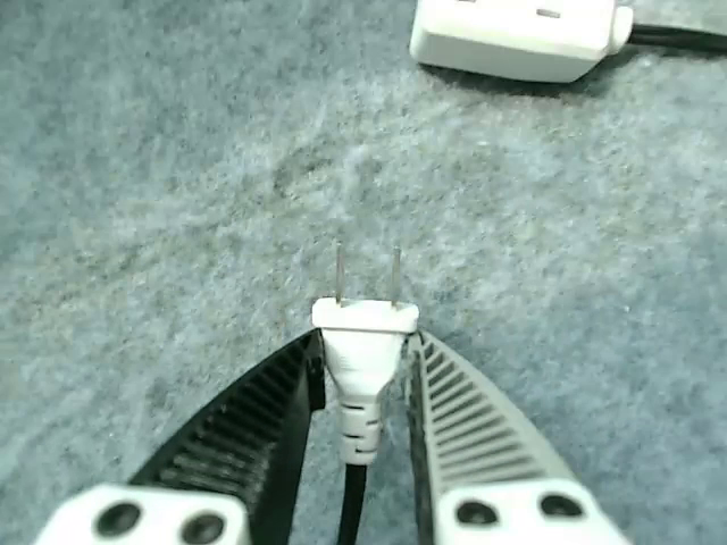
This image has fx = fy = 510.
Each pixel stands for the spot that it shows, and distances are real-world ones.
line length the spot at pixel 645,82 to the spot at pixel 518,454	0.12 m
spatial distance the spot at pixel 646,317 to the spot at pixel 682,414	0.03 m
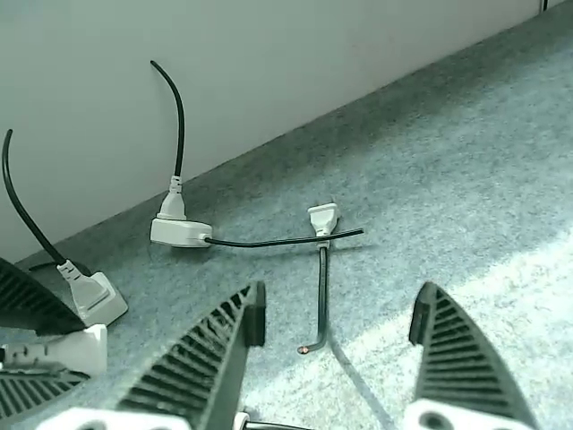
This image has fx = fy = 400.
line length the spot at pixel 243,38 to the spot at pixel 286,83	0.06 m
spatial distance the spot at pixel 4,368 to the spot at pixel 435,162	0.29 m
